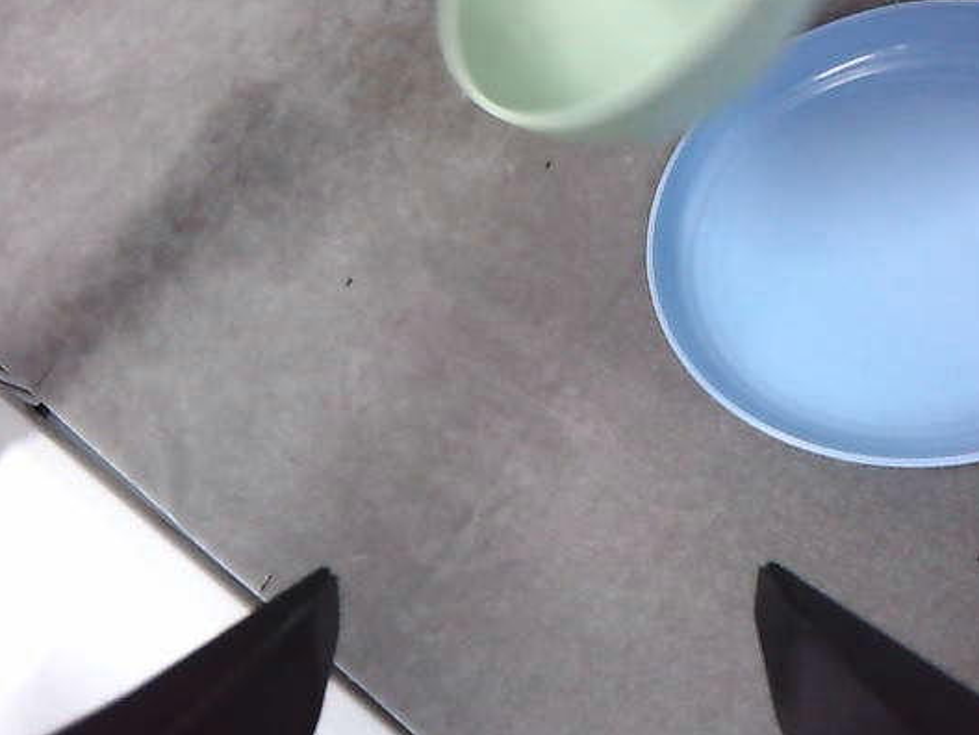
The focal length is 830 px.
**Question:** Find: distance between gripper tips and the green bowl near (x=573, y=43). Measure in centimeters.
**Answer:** 29.8cm

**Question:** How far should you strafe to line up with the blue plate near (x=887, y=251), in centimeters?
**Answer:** right 14.0cm

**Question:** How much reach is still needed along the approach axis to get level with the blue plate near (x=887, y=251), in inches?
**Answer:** 9.4in

